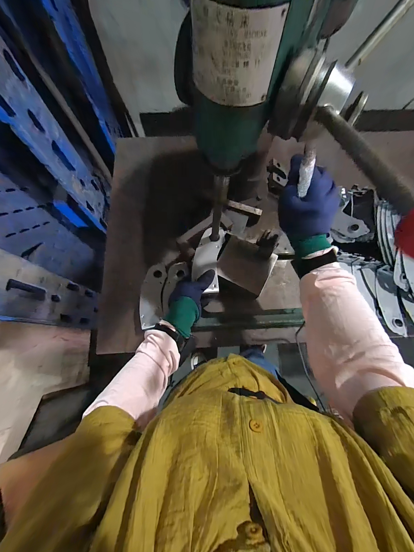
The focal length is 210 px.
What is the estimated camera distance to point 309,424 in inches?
8.52

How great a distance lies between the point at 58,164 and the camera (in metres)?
0.63

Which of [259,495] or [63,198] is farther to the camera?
[63,198]

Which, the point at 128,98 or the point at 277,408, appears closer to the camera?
the point at 277,408

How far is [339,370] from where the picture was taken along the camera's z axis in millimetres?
287

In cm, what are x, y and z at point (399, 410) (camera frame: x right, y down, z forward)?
(19.5, 13.6, 21.2)

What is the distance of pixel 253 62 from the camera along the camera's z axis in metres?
0.17

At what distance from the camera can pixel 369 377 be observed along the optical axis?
0.26 metres

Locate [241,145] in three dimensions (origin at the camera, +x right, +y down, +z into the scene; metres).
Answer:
(0.041, -0.155, 0.249)

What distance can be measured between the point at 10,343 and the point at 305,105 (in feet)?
3.05

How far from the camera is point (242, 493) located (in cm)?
16.6

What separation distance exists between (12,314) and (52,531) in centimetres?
49.2

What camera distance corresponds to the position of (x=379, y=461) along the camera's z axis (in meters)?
0.19

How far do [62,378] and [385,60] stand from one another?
2020mm

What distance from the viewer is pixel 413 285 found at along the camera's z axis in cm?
54.8

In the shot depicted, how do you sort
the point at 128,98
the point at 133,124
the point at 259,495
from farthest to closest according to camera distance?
the point at 133,124
the point at 128,98
the point at 259,495

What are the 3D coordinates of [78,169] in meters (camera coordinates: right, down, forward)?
(-0.438, -0.364, 0.715)

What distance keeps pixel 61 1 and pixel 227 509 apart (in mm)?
1146

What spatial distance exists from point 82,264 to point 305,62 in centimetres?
104.3

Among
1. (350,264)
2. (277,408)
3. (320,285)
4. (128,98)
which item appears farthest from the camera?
(128,98)

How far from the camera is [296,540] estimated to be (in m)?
0.14

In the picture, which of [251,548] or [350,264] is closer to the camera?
[251,548]
